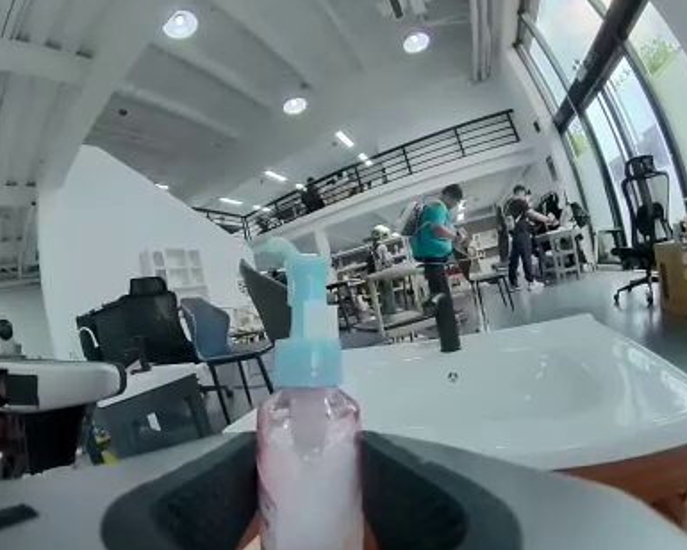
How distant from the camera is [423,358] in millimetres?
526

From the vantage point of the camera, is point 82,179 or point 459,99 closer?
point 82,179

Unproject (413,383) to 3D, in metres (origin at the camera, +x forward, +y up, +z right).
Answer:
(0.474, -0.198, 0.133)

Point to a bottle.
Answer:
(311, 540)

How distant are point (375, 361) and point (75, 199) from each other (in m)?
3.974

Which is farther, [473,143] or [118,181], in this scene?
[473,143]

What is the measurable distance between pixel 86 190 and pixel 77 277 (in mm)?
1276

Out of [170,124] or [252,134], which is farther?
[252,134]

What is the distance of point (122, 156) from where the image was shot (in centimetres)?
548.3

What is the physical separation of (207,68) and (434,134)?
5025mm

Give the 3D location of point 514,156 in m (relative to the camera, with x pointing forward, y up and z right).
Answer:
(5.024, 2.482, 3.543)

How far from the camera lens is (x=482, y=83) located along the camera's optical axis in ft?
17.075

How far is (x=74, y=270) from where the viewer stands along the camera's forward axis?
214.0 centimetres

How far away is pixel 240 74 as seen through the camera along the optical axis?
5003mm

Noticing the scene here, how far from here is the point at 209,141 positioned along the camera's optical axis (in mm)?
6613

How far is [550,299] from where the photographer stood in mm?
2733

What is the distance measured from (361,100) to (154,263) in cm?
583.6

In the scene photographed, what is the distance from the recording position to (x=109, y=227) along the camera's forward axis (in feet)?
9.239
